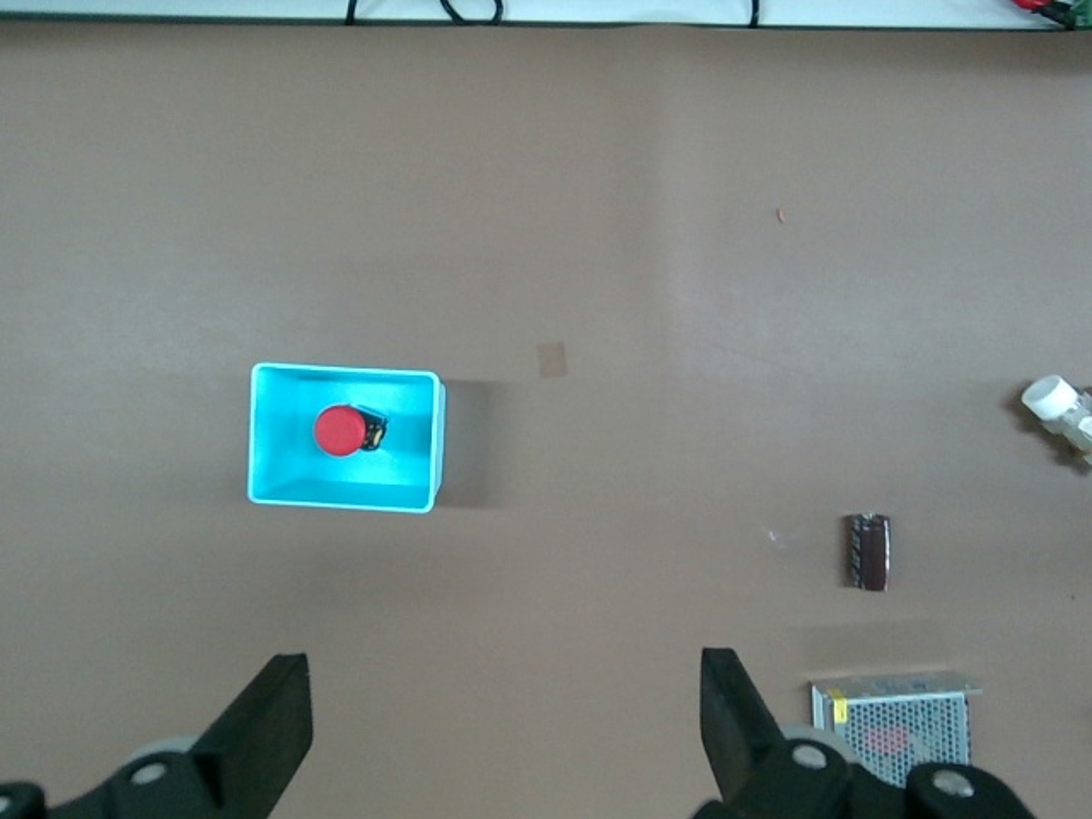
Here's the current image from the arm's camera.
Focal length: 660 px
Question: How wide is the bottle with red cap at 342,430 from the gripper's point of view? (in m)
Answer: About 0.037 metres across.

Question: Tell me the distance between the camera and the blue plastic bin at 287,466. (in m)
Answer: I'd say 0.556 metres.

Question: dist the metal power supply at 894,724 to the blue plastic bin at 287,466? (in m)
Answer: It comes to 0.550 metres.

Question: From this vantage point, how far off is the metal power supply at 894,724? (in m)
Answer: It's roughly 0.543 metres from the lens.

